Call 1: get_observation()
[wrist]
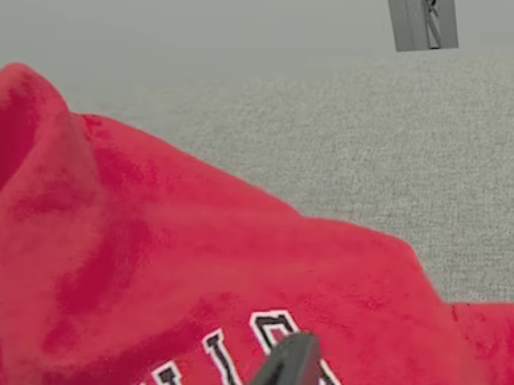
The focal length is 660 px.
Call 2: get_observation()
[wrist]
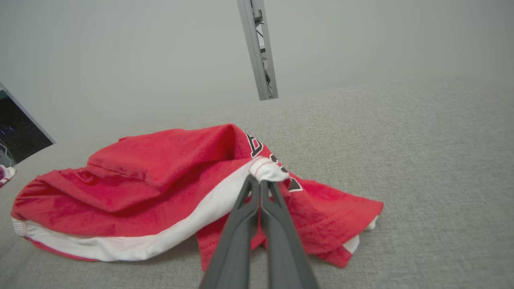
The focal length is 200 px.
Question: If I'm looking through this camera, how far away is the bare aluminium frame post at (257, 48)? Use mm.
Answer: 603 mm.

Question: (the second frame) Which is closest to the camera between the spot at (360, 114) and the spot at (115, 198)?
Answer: The spot at (115, 198).

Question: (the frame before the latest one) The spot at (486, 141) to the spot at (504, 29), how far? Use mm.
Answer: 442 mm.

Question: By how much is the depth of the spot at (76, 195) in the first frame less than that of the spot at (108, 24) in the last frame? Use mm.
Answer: 403 mm.

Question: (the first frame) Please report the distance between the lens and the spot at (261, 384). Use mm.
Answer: 92 mm.

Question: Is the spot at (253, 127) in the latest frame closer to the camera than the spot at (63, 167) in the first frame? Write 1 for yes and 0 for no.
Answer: 0

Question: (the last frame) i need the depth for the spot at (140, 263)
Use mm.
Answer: 160 mm.

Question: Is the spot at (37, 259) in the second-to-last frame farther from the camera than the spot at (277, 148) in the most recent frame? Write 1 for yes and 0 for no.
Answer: 0

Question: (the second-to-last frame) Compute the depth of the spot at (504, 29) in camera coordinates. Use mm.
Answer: 656 mm.

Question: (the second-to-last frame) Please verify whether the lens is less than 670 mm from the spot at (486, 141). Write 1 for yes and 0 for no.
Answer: 1

